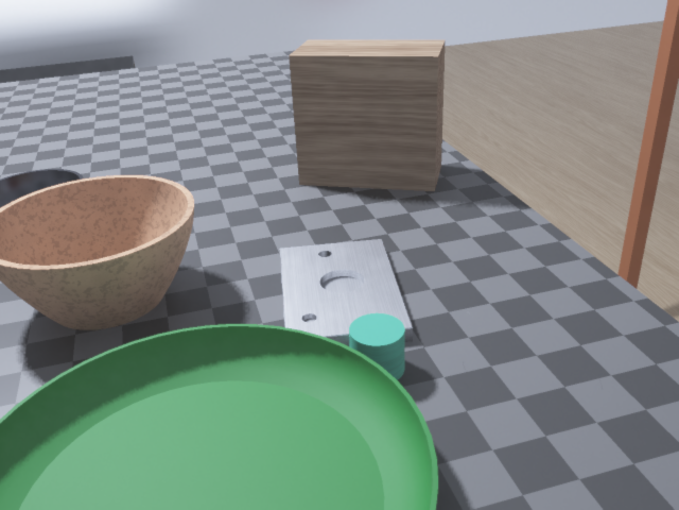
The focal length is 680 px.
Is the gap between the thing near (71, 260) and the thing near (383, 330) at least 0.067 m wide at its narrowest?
yep
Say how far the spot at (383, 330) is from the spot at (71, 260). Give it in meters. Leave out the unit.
0.248
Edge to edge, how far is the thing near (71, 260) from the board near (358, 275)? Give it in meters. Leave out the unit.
0.066
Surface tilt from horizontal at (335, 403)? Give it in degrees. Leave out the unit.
22
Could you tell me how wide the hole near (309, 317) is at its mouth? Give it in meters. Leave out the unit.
0.009
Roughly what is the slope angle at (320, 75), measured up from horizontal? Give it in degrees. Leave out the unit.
90
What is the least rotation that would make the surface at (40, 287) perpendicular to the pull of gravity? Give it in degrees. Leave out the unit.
71
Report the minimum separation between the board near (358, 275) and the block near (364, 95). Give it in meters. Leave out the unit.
0.113
